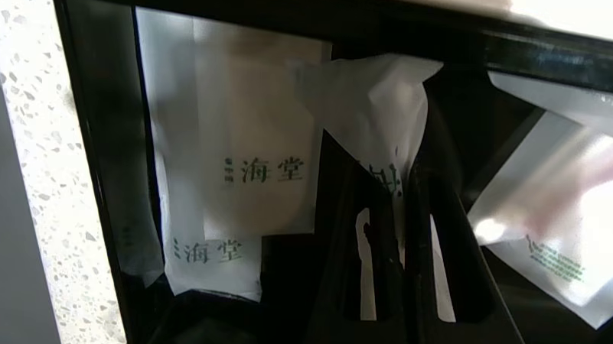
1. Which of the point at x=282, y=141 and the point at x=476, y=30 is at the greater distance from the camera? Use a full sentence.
Of the point at x=282, y=141 and the point at x=476, y=30, the more distant from the viewpoint is the point at x=282, y=141.
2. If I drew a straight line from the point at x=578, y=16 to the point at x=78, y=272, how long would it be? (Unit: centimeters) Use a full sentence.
The point at x=578, y=16 and the point at x=78, y=272 sit about 23cm from each other.
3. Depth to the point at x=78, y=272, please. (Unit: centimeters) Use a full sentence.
In this image, the depth of the point at x=78, y=272 is roughly 24cm.
